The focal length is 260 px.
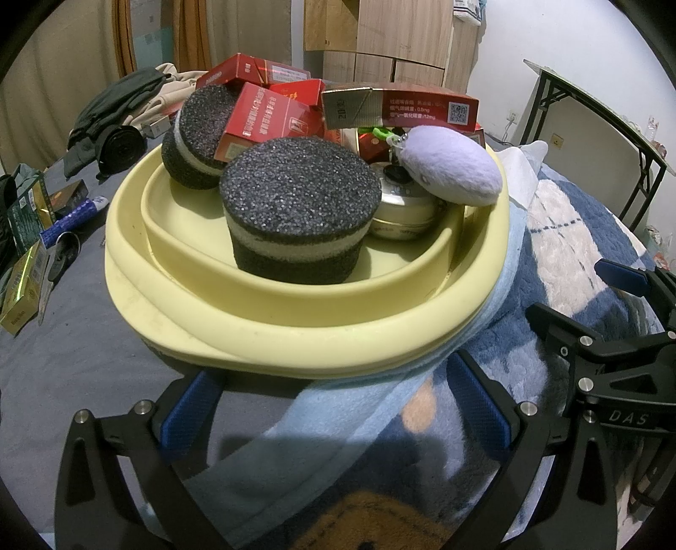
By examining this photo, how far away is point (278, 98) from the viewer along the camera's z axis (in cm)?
12.1

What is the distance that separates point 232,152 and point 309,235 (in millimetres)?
74

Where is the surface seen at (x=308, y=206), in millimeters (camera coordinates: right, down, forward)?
(-11, -27, 86)

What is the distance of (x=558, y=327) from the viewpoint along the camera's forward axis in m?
0.095

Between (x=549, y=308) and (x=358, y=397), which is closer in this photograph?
(x=358, y=397)

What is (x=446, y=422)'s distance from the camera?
0.289 ft

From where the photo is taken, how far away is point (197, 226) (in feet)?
0.447

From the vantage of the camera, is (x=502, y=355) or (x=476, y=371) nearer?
(x=476, y=371)

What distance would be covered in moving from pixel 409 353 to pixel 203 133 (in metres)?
0.149

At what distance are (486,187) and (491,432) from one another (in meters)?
0.093

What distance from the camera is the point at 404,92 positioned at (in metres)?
0.096

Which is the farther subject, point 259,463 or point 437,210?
point 437,210

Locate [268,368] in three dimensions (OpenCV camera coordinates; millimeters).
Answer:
(-21, 24, 71)

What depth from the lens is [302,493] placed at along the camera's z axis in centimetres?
6.4

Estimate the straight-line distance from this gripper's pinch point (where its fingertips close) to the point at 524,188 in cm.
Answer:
18.9

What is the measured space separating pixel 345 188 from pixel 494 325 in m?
0.102

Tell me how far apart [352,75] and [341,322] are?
1.983 meters

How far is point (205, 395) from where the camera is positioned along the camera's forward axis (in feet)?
0.267

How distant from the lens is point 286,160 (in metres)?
0.095

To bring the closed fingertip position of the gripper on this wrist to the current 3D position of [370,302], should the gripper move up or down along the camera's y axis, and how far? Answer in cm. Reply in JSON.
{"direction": "up", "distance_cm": 2.9}

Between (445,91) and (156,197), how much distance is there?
0.608 feet

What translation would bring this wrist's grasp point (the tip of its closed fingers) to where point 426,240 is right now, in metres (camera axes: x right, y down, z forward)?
(0.047, -0.059, 0.001)

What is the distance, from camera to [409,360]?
7.7cm

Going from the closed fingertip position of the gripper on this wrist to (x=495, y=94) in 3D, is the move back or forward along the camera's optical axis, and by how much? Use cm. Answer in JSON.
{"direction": "forward", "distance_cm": 99.7}

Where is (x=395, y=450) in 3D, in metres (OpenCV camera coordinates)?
(0.021, 0.062, 0.081)
